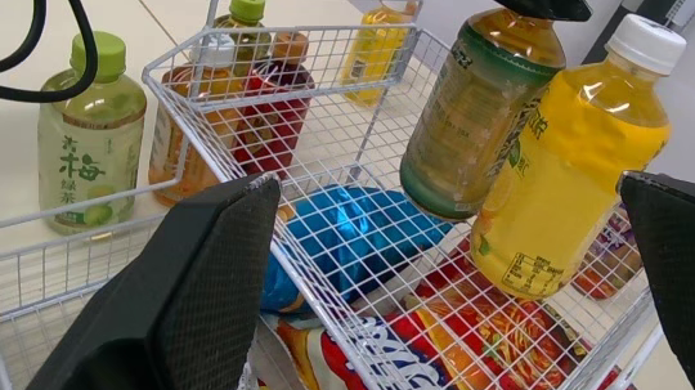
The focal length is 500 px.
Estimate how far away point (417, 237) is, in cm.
35.3
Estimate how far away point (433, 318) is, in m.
0.315
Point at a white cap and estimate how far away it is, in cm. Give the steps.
Location: (653, 48)
Endpoints: (617, 29), (678, 60)
Size in pixels = sqrt((678 - 617)**2 + (60 - 29)**2) = 68 px
True size ~ 2.7 cm
Distance = focal length * true size / size in pixels = 500 * 2.7 / 68 = 19.9 cm
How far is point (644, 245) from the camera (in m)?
0.097
